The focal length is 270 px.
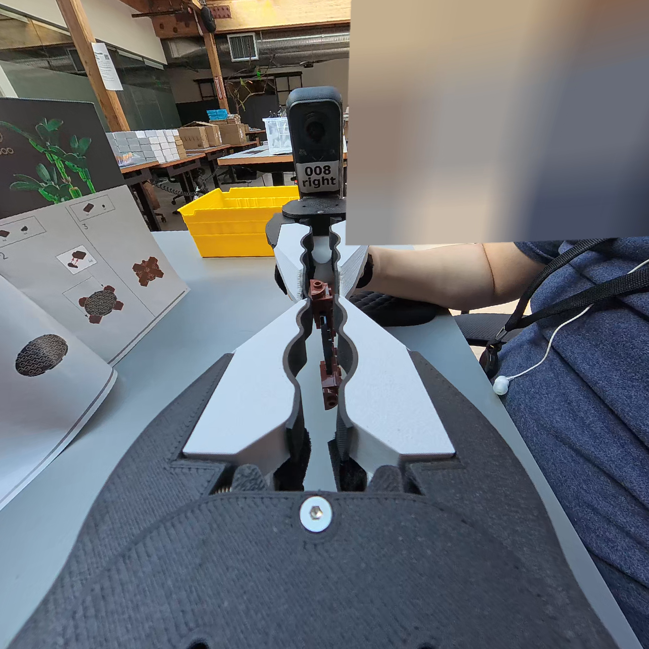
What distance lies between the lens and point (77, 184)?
1.079 ft

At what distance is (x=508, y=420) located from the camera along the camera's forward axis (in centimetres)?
25.4

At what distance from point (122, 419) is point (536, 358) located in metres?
0.409

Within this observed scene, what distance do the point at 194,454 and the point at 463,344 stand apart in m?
0.342

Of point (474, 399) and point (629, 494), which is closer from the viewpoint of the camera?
point (629, 494)

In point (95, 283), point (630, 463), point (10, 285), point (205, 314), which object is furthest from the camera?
point (205, 314)

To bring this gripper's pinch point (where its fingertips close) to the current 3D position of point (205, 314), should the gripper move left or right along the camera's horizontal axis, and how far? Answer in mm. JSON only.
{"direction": "left", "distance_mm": 182}

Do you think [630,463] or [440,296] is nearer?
[630,463]

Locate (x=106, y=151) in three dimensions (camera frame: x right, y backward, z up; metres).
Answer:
(-0.286, -0.358, 0.228)

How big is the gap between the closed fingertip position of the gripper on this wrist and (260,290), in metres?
0.341

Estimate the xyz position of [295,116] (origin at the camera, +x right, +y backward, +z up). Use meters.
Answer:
(-0.023, -0.214, 0.163)

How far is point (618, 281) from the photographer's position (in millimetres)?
186

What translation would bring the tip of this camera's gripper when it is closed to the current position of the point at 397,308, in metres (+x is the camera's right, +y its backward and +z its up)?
(0.101, -0.226, 0.008)

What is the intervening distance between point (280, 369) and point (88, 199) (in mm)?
415

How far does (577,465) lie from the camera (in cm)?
19.7

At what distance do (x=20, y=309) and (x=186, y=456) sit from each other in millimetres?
319

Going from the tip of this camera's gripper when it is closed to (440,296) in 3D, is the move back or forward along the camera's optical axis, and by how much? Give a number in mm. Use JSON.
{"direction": "forward", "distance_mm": 232}

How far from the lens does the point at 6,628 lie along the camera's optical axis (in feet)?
0.522

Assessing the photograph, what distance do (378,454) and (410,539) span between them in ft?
0.066

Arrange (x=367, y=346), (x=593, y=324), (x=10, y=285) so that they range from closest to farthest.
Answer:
(x=367, y=346), (x=593, y=324), (x=10, y=285)

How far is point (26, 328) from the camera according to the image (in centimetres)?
25.1

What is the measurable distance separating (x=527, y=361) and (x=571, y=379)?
0.152 feet

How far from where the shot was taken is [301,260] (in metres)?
0.182

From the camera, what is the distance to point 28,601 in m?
0.168

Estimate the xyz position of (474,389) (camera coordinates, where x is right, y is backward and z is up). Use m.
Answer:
(0.157, -0.285, -0.068)

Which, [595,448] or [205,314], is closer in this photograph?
[595,448]

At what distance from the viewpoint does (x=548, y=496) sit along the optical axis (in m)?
0.202
